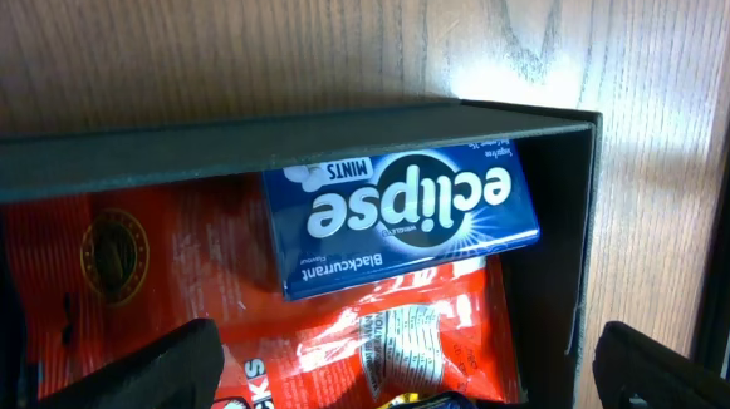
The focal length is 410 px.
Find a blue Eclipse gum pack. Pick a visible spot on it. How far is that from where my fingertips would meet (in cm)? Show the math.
Where the fingertips would meet: pixel (401, 341), depth ≈ 9.5 cm
Blue Eclipse gum pack: pixel (381, 216), depth ≈ 11.3 cm
Ahead = object depth - fingertip depth = 11.3 - 9.5 = 1.8 cm
Right of the fingertips ≈ -0.6 cm
Down from the fingertips ≈ -2.9 cm
Distance = √(ahead² + right² + down²) = √(1.8² + (-0.6)² + (-2.9)²) = 3.5 cm
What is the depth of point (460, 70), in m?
0.18
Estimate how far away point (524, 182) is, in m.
0.13
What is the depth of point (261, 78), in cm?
15.2
